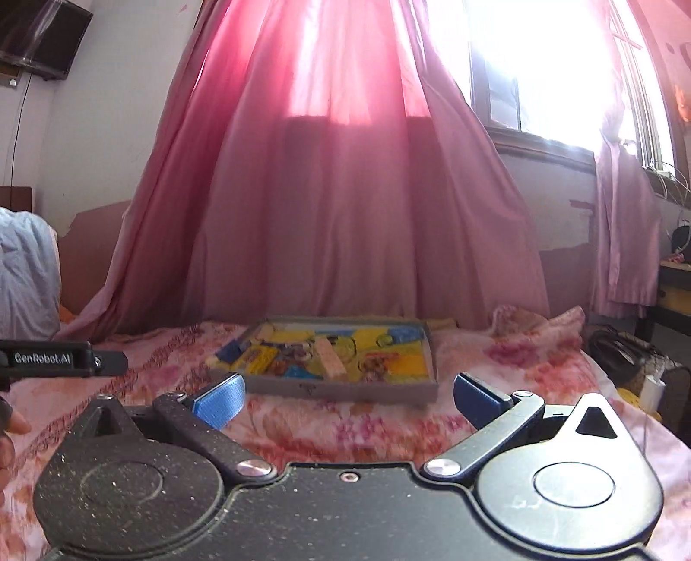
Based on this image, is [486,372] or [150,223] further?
[150,223]

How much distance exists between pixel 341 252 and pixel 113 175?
881mm

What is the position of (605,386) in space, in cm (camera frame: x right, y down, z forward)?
(46.1, 16.3, 42.9)

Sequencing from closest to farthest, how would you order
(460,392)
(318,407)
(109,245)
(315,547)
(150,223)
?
(315,547), (460,392), (318,407), (150,223), (109,245)

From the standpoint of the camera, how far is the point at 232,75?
0.64 m

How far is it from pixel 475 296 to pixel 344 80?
0.61 meters

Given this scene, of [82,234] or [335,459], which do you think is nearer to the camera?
[335,459]

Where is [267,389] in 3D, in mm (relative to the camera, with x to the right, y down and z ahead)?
(-123, 137, 454)

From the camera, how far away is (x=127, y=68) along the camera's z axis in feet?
2.50

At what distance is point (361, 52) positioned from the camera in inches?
24.37

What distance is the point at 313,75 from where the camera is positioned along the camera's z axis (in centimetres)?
72.7

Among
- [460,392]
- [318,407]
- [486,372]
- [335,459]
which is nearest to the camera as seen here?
[460,392]

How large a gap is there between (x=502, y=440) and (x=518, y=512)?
2.5 cm

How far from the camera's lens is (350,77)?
64.5 centimetres

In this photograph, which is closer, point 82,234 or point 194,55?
point 194,55

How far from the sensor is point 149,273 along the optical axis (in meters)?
0.67

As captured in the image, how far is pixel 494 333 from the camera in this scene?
1.926 ft

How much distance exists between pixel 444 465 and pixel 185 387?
19.59 inches

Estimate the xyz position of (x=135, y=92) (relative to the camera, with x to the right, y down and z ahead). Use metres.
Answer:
(-0.765, -0.728, 0.785)

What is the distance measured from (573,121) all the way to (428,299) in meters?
0.74

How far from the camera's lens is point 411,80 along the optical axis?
66.7 cm

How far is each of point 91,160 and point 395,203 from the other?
1140 mm

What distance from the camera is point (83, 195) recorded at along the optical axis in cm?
87.5
